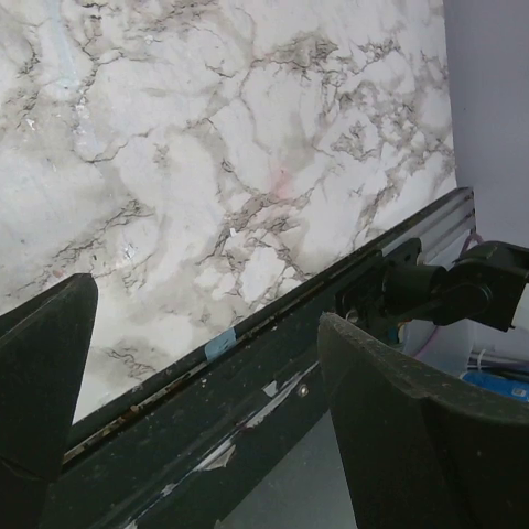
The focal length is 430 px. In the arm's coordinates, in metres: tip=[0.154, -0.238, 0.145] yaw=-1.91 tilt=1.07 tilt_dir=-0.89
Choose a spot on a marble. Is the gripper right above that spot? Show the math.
Marble: pixel (193, 153)
Going straight down, the gripper lands at: (49, 299)
Offset right in the image ≈ 0.104 m
Offset up in the image ≈ 0.098 m
Image right, in the arm's axes = (cos(yaw), sin(yaw)) = (cos(-1.91), sin(-1.91)) = (-0.333, -0.943)
Image up, in the arm's axes = (-sin(yaw), cos(yaw)) = (0.943, -0.333)
Move = offset right * image right + offset up * image up = 0.104 * (-0.333, -0.943) + 0.098 * (0.943, -0.333) = (0.058, -0.131) m
Target = tip + move = (0.154, -0.238) + (0.058, -0.131) = (0.212, -0.369) m
Length of the move = sqrt(0.058^2 + (-0.131)^2) = 0.143 m
Lined up (within 0.02 m)? 0.143 >= 0.02, so no
